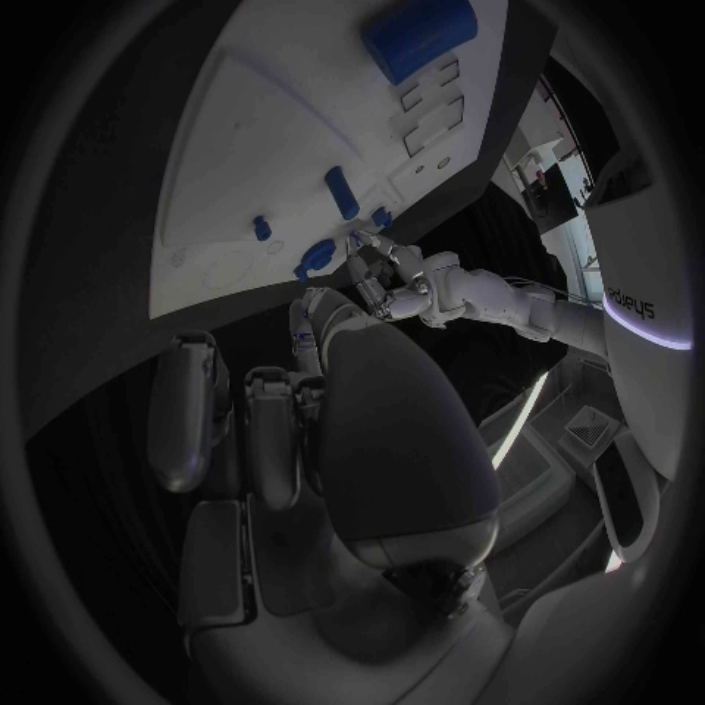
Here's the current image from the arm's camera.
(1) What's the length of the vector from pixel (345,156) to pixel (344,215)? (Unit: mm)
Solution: 42 mm
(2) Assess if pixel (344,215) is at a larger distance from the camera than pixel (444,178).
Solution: no
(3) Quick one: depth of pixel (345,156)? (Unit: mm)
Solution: 133 mm
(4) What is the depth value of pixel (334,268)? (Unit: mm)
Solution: 433 mm
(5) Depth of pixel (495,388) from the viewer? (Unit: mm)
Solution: 1135 mm
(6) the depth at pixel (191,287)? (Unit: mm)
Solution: 168 mm
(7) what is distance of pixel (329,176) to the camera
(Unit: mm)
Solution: 142 mm
